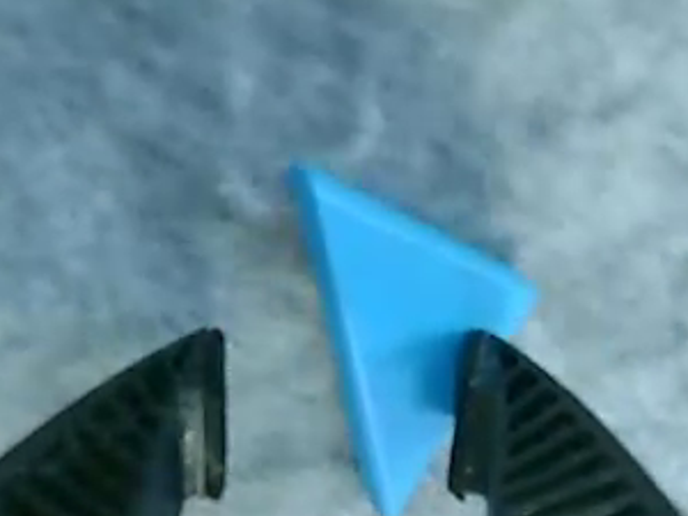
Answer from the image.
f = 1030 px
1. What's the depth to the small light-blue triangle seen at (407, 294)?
About 10.9 cm.
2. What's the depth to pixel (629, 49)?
About 10.5 cm.
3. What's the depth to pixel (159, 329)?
About 11.1 cm.
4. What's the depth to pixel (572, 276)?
About 11.4 cm.
